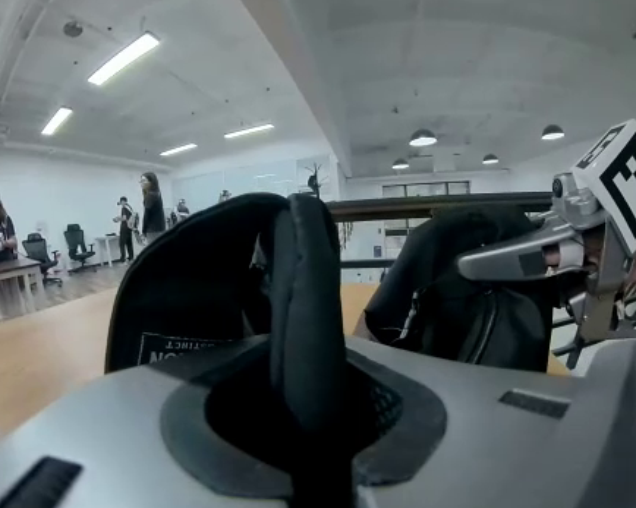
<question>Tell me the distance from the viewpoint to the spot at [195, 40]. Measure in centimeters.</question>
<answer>200.4</answer>
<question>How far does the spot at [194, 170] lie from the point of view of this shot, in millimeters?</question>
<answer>5531</answer>
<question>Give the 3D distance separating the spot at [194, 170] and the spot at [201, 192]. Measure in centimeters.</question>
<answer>73.4</answer>
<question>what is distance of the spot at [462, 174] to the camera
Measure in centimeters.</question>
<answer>620.1</answer>
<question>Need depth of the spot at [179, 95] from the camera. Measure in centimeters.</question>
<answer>332.0</answer>
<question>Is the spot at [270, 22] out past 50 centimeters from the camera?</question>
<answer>Yes.</answer>
